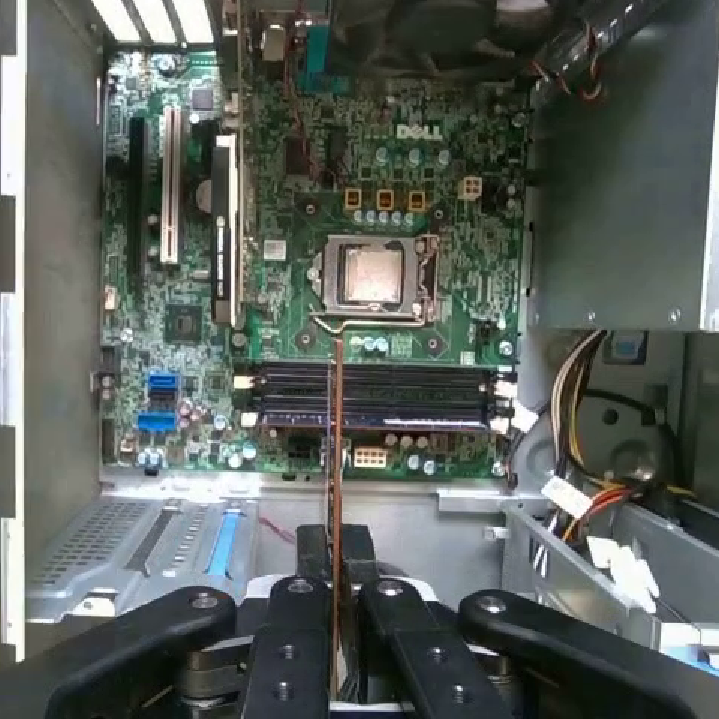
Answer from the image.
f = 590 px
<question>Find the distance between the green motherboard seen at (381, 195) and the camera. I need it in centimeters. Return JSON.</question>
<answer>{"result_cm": 33.8}</answer>
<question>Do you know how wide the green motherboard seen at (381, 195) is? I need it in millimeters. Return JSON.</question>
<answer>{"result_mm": 245}</answer>
